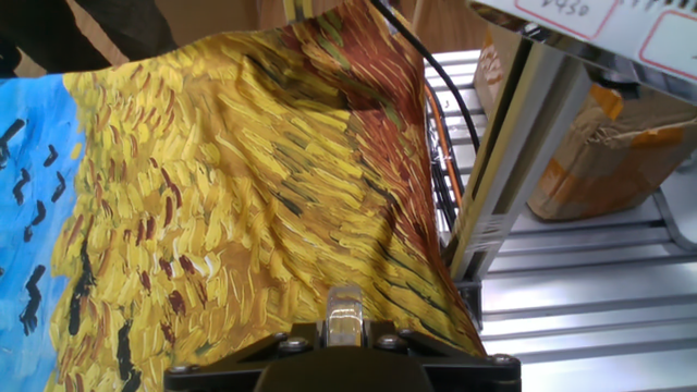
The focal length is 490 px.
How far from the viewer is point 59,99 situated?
0.60m

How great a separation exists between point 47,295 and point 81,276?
0.04m

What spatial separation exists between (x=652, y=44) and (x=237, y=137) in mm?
491

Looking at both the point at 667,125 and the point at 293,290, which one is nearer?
the point at 667,125

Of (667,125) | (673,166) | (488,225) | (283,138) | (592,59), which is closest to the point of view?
(592,59)

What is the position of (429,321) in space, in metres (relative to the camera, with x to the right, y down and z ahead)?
(0.073, 0.122, 0.460)

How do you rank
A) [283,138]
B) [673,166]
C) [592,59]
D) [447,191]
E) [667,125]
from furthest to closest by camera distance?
[283,138]
[447,191]
[673,166]
[667,125]
[592,59]

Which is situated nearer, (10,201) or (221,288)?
(221,288)

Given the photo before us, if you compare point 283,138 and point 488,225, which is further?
point 283,138

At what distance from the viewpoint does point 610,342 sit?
44.9 centimetres

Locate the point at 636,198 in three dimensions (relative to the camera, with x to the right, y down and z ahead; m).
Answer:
(0.280, 0.007, 0.487)

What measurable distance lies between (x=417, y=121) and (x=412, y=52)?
0.08m

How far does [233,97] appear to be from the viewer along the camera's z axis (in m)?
0.60

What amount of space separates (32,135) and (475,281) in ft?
1.72

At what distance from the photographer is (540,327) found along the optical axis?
45.7cm

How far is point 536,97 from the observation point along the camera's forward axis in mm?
225

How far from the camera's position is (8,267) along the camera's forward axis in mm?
497

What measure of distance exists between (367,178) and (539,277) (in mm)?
200

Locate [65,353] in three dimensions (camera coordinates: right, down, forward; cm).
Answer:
(-26.2, 14.8, 45.3)

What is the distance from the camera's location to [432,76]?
24.20 inches

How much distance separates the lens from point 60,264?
49.7cm

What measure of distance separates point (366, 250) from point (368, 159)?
0.12m

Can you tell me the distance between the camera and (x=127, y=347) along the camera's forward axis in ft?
1.49
